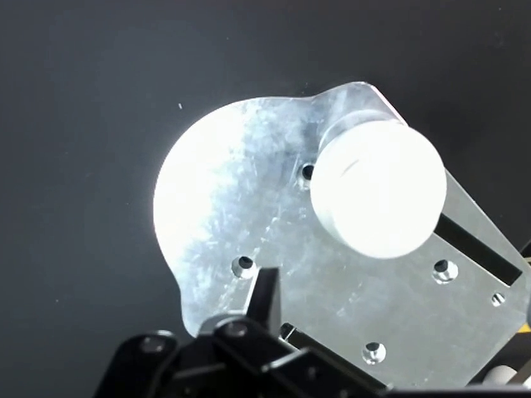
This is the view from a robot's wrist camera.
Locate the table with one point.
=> <26, 209>
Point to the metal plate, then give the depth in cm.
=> <216, 190>, 26.9 centimetres
